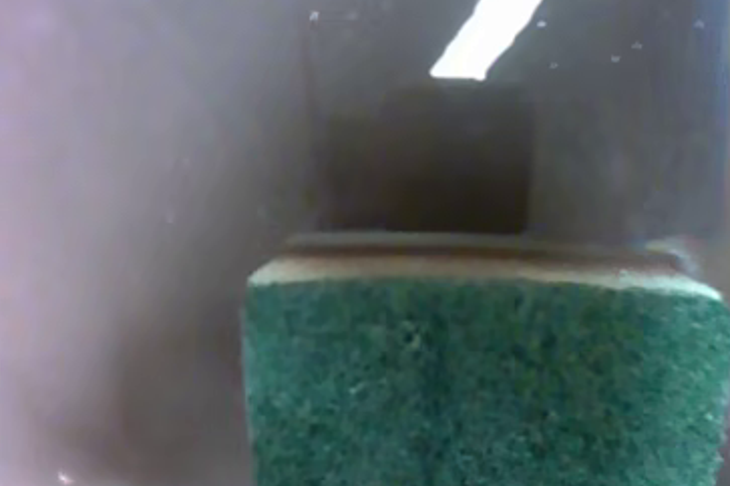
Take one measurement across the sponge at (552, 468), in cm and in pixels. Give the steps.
Physical span ≈ 5.2 cm
Edges: (256, 468), (714, 468)
Span in the image = 714 − 256 = 458 px
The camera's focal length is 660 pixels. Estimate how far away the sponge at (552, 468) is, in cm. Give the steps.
Depth = focal length × physical span / span in the image = 660 × 5.2 / 458 = 7.5 cm
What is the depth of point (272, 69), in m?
0.095
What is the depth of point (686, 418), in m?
0.071
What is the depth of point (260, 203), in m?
0.099
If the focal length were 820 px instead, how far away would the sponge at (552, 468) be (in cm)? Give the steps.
Depth = focal length × physical span / span in the image = 820 × 5.2 / 458 = 9.3 cm
